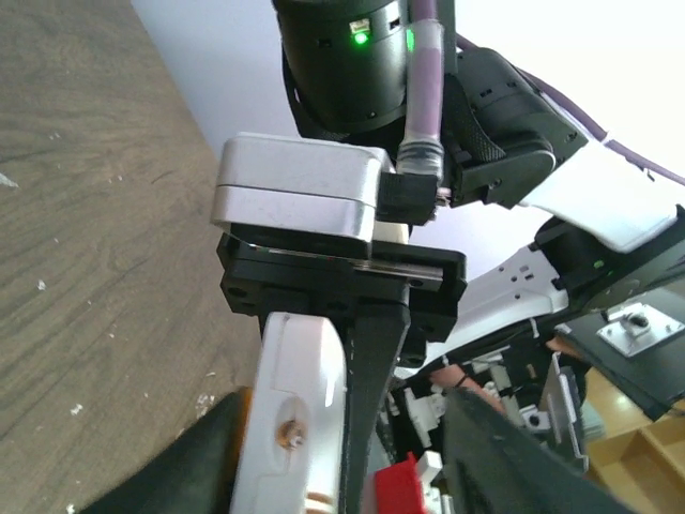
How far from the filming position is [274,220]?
0.341 ft

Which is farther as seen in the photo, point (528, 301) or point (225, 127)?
point (225, 127)

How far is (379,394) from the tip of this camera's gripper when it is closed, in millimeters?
53

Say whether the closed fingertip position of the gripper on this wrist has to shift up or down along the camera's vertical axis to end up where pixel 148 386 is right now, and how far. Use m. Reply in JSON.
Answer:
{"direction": "down", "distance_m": 0.058}

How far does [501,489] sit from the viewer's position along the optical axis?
62 millimetres

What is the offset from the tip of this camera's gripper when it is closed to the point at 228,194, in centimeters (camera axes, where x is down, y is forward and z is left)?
(-5.1, 1.0, 3.0)

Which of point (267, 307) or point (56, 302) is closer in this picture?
point (267, 307)

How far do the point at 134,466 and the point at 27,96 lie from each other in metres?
0.28

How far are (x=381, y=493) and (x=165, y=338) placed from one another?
0.52 meters

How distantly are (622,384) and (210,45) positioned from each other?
0.89 m

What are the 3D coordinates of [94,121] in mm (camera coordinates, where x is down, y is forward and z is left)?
(-127, 377, 229)

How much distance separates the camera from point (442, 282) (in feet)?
0.56

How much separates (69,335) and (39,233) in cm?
6.9

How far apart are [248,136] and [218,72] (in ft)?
2.05

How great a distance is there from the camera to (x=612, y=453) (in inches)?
96.01

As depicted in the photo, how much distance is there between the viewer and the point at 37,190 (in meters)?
0.28

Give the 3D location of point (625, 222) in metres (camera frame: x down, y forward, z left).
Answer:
(-0.030, 0.325, -0.218)

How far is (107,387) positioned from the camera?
0.885ft

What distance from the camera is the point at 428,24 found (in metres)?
0.12

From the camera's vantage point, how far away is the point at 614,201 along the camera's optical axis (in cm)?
30.6

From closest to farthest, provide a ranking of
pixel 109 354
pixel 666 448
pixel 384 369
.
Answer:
pixel 384 369 < pixel 109 354 < pixel 666 448

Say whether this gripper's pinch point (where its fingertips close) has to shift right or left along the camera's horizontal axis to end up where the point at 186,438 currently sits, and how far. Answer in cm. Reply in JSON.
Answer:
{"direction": "left", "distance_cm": 2.7}

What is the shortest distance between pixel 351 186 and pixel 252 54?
629 mm

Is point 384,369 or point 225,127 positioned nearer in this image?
point 384,369

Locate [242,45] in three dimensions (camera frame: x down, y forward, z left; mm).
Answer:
(-327, 633, 159)

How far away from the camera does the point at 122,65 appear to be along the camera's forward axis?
1.551 ft

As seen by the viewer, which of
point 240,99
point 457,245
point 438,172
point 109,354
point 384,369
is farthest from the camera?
point 457,245
